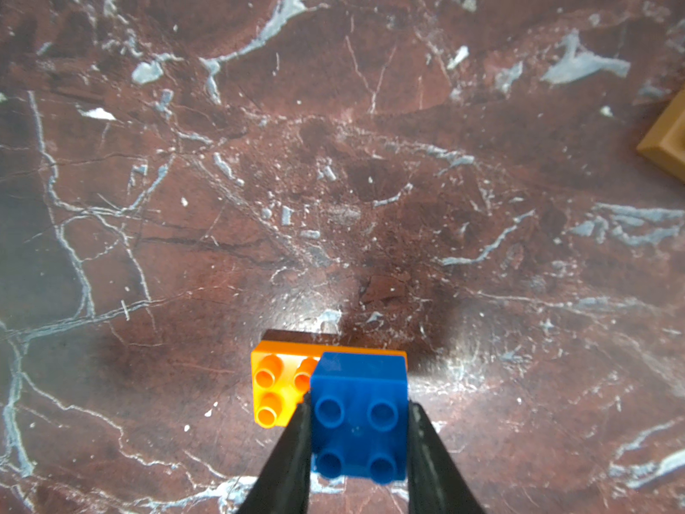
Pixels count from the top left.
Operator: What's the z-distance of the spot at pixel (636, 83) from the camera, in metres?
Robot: 0.088 metres or so.
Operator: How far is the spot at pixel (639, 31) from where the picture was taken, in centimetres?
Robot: Maybe 8.6 centimetres.
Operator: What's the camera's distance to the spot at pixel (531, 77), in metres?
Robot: 0.093 metres or so.
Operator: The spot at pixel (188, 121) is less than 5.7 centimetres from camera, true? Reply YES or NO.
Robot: NO.
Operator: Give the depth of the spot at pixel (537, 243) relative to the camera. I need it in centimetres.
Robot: The depth is 10.3 centimetres.
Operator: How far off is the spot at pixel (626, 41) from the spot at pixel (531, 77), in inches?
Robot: 1.2 inches
